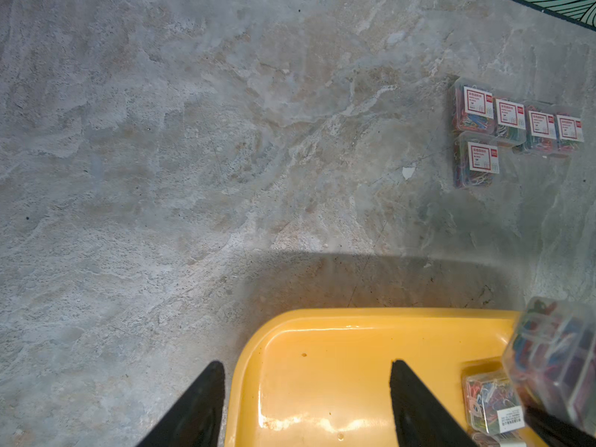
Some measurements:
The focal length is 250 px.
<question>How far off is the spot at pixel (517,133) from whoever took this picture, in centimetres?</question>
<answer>roughly 33.9 centimetres</answer>
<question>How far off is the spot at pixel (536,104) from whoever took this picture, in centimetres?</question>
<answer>roughly 38.9 centimetres</answer>
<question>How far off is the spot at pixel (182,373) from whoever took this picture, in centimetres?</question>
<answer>roughly 23.0 centimetres</answer>
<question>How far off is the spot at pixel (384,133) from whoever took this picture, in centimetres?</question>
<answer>roughly 31.9 centimetres</answer>
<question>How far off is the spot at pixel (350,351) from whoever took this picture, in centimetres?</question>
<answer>roughly 25.8 centimetres</answer>
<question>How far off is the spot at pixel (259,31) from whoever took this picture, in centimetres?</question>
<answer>roughly 30.3 centimetres</answer>
